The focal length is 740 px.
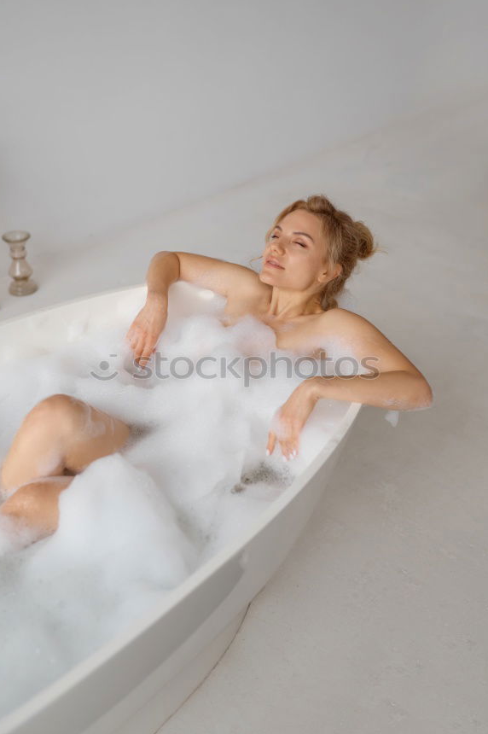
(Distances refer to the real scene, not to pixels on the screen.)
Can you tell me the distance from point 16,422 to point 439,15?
3975mm

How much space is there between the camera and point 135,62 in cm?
279

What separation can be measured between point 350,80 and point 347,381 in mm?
3068

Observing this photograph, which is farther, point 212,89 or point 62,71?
point 212,89

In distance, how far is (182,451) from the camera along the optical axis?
1575mm

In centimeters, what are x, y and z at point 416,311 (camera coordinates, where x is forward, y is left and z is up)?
(264, -61, 20)

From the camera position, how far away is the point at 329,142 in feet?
13.4

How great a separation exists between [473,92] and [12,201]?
145 inches

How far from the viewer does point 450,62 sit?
4.78 meters

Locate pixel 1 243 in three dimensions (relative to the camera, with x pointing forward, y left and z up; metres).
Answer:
(2.58, 0.84, 0.43)

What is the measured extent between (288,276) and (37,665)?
3.08 ft

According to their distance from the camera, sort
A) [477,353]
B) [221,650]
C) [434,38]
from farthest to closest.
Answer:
[434,38] > [477,353] > [221,650]

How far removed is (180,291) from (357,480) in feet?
2.14

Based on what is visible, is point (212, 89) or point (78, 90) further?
point (212, 89)

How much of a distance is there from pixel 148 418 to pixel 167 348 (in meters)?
0.22

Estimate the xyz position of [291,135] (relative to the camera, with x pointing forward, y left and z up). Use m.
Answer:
(3.79, -0.24, 1.18)

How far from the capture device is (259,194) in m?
3.51

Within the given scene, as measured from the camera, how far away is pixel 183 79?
3.04m

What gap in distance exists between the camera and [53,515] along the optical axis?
1.31 m

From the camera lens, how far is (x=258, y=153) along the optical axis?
3.63 m

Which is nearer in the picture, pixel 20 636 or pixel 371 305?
pixel 20 636

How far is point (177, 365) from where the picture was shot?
5.87 feet

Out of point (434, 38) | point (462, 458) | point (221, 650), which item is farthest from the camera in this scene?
point (434, 38)
